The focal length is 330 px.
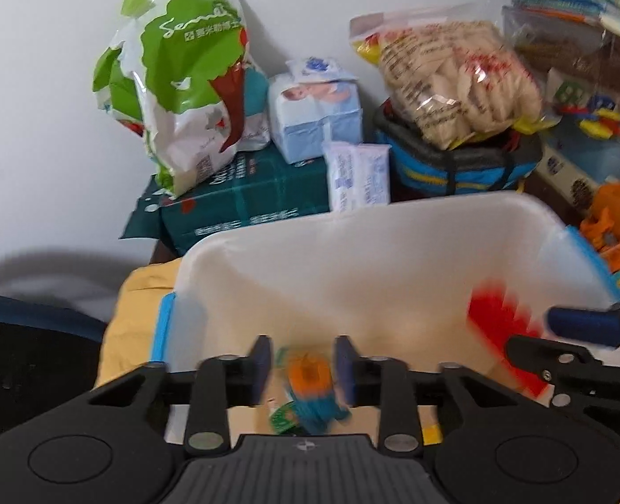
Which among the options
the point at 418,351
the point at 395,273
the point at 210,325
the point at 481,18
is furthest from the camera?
the point at 481,18

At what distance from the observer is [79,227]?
0.60 m

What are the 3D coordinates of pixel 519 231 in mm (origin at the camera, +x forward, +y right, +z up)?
(229, 171, 19)

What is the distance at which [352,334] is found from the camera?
1.003ft

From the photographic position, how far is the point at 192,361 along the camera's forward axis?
174mm

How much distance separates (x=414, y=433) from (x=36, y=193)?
77.6cm

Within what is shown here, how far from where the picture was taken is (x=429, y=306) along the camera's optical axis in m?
0.29

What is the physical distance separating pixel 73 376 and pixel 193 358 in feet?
1.88

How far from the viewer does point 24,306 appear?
40.7 cm

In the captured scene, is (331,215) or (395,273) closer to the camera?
(331,215)

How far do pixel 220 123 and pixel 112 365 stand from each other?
31.8 centimetres

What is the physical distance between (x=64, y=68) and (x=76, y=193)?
262 mm

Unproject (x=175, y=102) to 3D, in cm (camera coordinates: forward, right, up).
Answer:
(33.8, -15.7, 17.9)

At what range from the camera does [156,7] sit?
30.8cm

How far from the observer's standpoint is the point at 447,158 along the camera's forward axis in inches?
14.83

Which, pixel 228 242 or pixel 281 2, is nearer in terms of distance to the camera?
pixel 228 242

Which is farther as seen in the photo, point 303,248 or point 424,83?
point 424,83

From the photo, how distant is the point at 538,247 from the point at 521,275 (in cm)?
3.5

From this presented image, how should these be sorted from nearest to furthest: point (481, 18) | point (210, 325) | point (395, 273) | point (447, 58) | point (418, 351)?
1. point (210, 325)
2. point (395, 273)
3. point (418, 351)
4. point (447, 58)
5. point (481, 18)

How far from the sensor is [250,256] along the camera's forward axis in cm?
23.4

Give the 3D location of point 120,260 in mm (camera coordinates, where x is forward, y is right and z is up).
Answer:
(676, -439, -17)

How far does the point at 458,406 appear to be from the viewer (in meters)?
0.07

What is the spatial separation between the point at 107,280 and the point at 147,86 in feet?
1.89
